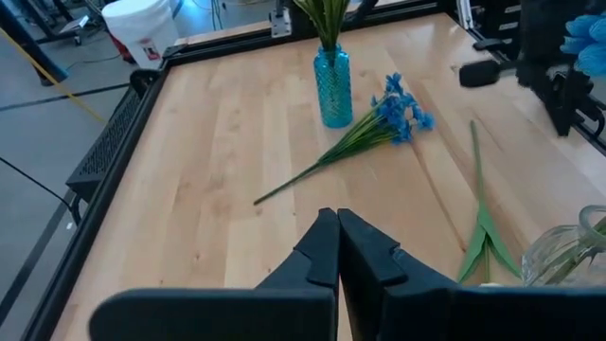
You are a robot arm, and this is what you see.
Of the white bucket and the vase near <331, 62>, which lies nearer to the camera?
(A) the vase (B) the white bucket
A
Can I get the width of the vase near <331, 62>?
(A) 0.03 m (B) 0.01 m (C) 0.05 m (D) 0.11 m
C
